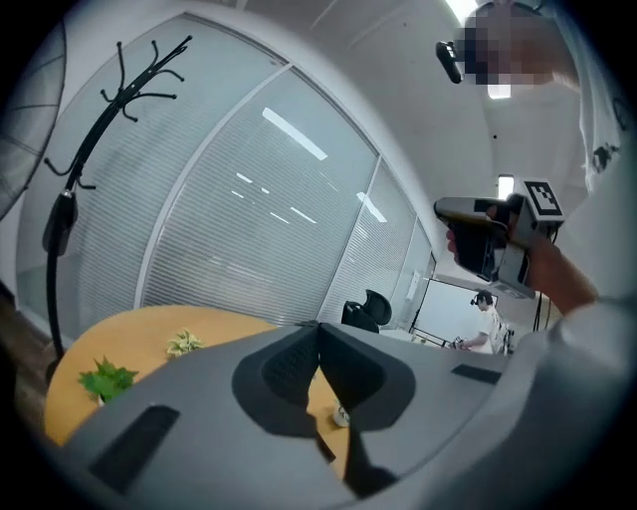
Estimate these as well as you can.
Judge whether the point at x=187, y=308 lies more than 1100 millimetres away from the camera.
no
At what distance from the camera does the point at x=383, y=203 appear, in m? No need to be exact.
The camera is 1.32 metres from the point at x=383, y=203.
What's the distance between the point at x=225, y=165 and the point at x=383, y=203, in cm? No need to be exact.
I get 130 centimetres.
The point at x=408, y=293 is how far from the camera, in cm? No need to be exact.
Looks like 202 centimetres.
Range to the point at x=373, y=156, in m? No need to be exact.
1.19 metres.
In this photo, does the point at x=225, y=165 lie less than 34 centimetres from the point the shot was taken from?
no
